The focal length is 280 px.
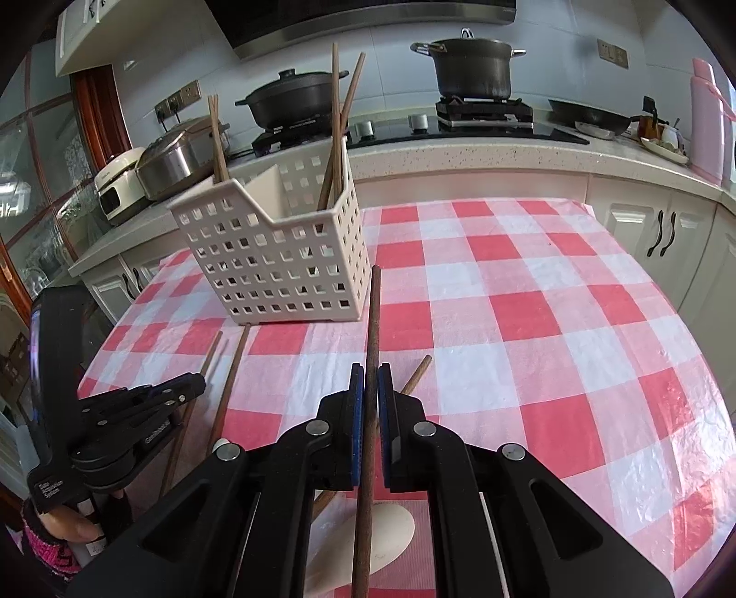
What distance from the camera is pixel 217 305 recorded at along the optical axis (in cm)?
32.7

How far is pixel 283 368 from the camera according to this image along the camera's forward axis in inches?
9.02

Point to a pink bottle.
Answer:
(709, 120)

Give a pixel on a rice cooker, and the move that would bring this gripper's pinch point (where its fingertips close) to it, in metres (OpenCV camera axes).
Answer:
[180,157], offset (-0.544, -0.458, 0.469)

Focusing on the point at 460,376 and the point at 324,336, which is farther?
the point at 324,336

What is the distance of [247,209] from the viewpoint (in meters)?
0.187

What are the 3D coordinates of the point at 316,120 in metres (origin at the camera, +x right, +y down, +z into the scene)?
(-0.125, -0.431, 0.559)

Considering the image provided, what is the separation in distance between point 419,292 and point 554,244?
0.194 metres

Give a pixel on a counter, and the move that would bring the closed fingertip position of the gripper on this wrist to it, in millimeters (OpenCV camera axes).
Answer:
(506,157), offset (210, -264, 230)

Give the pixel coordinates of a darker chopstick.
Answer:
[374, 318]

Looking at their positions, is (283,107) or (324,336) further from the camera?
(283,107)

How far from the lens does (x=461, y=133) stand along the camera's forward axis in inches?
16.76

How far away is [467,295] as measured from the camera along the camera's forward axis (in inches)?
10.10

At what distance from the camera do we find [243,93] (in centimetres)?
75.4

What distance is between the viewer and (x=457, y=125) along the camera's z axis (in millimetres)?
515

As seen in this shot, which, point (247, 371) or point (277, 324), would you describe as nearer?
point (247, 371)

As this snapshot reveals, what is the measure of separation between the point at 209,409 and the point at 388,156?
395 mm

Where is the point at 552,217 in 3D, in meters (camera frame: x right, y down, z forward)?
(0.272, -0.128, 0.345)

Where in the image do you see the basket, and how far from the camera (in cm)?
(276, 258), 21.6 cm

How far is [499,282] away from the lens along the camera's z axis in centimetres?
26.2

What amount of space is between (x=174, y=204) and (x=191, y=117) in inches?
42.12

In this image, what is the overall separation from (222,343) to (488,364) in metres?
0.253

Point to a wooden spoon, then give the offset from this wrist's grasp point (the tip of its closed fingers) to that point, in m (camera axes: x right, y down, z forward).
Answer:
(391,529), offset (0.011, 0.089, -0.008)
